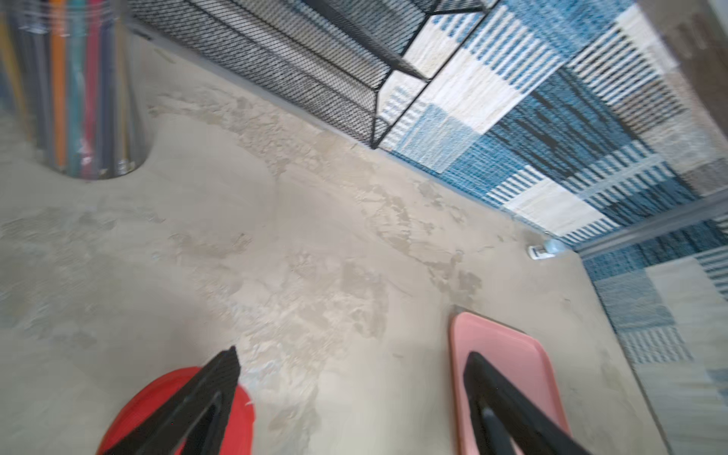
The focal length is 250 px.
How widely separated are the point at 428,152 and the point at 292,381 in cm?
45.2

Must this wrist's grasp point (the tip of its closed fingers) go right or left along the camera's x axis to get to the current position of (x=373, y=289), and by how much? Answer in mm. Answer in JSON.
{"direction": "right", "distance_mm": 28}

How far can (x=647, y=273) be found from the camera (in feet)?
2.127

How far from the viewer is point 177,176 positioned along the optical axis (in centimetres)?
27.9

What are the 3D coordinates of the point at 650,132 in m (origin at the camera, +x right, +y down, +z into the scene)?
(0.548, -0.150, 0.467)

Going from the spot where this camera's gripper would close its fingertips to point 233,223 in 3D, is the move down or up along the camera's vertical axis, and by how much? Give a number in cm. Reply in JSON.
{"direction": "up", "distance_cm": 4.7}

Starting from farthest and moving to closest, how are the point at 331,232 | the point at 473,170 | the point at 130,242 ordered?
1. the point at 473,170
2. the point at 331,232
3. the point at 130,242

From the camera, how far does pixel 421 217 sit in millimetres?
450

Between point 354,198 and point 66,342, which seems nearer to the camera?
point 66,342

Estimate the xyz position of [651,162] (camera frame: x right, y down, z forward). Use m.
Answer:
(0.611, -0.110, 0.517)

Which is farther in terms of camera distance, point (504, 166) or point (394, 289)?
point (504, 166)

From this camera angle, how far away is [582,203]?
0.621 meters

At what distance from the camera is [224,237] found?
0.896 ft

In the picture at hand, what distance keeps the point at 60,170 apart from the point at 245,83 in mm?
251

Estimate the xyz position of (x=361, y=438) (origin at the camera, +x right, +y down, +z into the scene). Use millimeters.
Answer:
(9, 198, 248)

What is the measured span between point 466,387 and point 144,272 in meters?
0.263

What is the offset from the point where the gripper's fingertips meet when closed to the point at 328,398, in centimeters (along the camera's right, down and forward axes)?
(-2.3, 11.3, 15.5)

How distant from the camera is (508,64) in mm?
392

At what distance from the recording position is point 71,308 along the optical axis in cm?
19.5

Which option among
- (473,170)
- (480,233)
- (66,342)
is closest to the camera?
(66,342)

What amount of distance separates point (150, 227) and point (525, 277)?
629mm

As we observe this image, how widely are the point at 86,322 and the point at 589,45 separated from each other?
64.9cm

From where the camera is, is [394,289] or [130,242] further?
[394,289]

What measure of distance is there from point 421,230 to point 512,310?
217 mm

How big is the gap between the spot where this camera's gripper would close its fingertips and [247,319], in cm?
18.8

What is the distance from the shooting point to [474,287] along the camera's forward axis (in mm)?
433

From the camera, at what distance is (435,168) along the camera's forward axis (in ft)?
1.844
